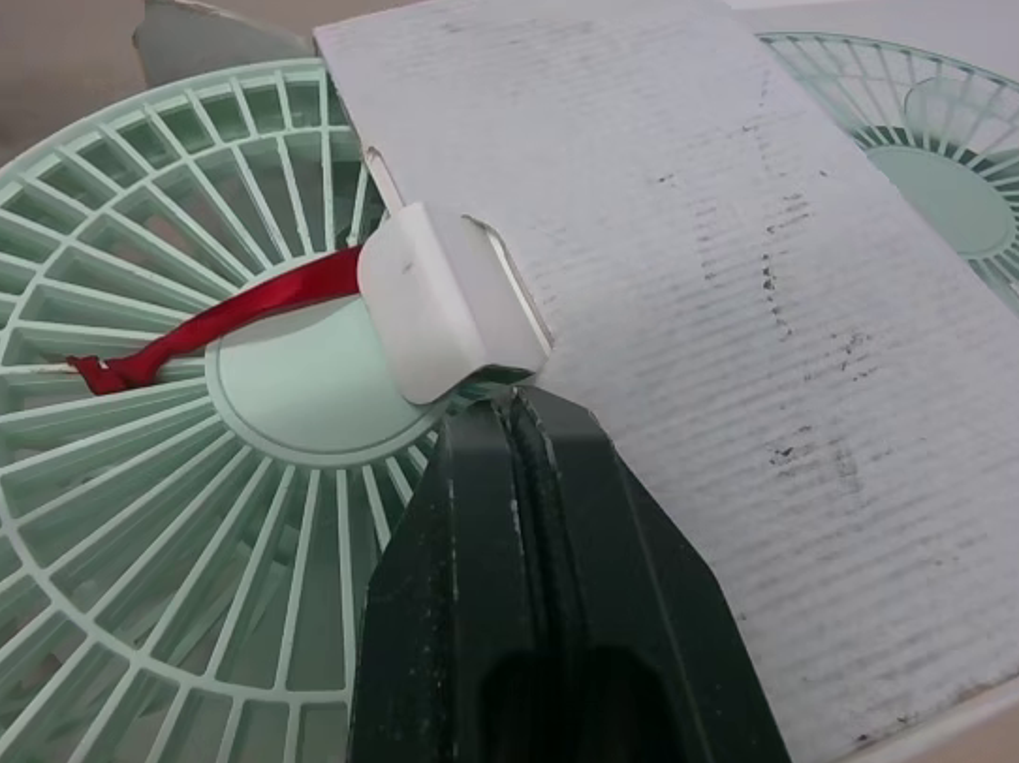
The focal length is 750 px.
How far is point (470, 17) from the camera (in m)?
0.148
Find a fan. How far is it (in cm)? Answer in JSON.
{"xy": [954, 132], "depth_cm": 14.7}
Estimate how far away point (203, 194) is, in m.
0.133
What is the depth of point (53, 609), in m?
0.091
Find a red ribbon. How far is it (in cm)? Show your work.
Pixel: (326, 279)
Edges: (86, 380), (355, 274)
Size in the image = sqrt((355 - 86)^2 + (380 - 274)^2) = 289 px
Actual size ≈ 4.4 cm
Depth = focal length * actual size / size in the image = 750 * 4.4 / 289 = 11.4 cm
